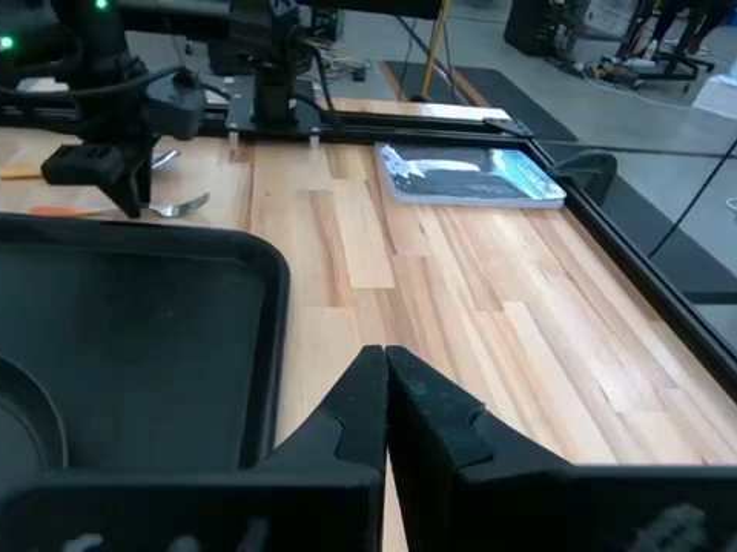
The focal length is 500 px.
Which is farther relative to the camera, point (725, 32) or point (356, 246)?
point (725, 32)

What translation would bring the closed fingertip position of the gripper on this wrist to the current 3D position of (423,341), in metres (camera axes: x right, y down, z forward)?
(0.040, 0.034, 0.299)

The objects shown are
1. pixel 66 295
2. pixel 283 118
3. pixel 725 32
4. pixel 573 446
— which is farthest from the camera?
pixel 725 32

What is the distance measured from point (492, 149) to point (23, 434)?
63.8 cm

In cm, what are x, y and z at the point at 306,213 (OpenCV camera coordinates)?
(-6.7, -6.7, 53.3)

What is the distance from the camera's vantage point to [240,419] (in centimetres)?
32.3

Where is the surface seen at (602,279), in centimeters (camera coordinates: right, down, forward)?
(23.7, 0.4, 51.7)

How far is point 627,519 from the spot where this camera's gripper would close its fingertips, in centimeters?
7.6

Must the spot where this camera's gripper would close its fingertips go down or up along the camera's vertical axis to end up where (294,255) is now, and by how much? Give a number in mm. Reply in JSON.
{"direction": "up", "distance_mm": 39}

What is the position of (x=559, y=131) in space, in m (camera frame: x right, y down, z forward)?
(1.168, -0.891, 3.114)

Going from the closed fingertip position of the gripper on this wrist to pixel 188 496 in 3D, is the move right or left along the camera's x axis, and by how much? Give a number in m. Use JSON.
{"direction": "left", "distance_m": 0.017}

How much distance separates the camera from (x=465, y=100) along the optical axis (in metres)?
3.278

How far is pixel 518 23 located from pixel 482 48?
1.435ft

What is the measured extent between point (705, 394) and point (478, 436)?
0.438 metres

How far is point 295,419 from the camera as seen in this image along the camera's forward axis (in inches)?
12.97

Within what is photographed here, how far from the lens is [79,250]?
0.431 meters

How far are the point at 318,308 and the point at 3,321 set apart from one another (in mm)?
240

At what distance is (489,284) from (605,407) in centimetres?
14.9

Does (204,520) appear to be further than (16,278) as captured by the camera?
No

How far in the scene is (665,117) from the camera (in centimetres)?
359.9

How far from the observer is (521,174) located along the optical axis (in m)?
0.660

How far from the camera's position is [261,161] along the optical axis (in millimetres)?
606

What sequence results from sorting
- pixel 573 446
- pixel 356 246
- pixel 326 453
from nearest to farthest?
1. pixel 326 453
2. pixel 573 446
3. pixel 356 246

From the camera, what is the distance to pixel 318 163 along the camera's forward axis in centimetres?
62.4

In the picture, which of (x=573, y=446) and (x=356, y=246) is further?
(x=356, y=246)

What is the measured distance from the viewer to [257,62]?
0.616 m

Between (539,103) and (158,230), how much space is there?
3.518 m
